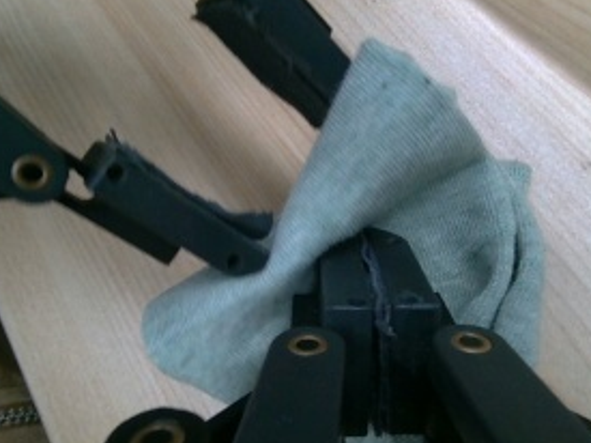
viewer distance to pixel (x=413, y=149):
7 cm
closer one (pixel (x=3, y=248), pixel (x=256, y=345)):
pixel (x=256, y=345)
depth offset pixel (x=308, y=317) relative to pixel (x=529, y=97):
-5 cm
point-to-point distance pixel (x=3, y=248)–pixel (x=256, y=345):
12 cm
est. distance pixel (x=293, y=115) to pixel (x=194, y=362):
8 cm
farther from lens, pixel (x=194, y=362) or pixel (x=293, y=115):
pixel (x=293, y=115)
